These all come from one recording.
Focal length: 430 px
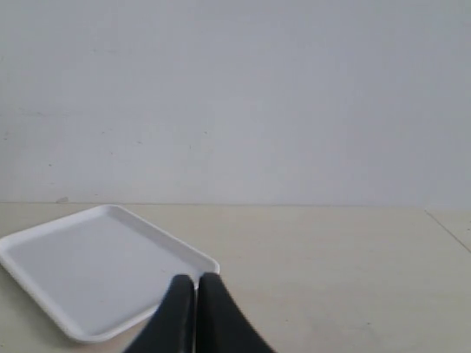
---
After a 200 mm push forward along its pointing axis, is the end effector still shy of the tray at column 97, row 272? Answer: yes
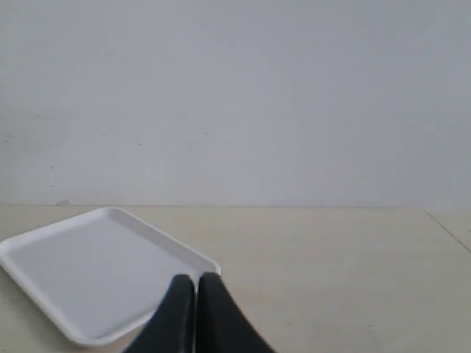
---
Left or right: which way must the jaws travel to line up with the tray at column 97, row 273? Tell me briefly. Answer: From what I can see, left.
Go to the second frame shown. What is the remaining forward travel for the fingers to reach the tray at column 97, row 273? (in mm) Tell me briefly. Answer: 358 mm forward.
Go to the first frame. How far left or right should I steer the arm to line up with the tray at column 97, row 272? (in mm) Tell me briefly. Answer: Something like 119 mm to the left.
